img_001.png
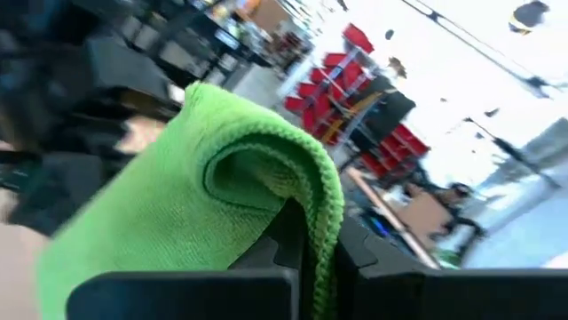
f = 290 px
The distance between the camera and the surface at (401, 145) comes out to eleven feet.
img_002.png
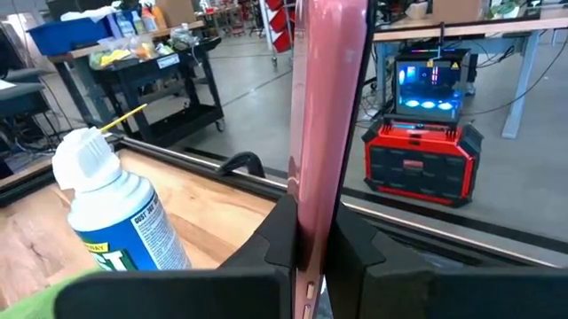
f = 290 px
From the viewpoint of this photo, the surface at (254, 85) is fourteen feet away.
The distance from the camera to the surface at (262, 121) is ten feet.
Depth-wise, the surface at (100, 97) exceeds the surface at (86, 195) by eight feet.
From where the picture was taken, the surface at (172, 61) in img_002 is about eight feet away.
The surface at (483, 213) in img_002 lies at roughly five feet from the camera.
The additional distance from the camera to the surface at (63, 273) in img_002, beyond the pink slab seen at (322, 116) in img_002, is one foot.
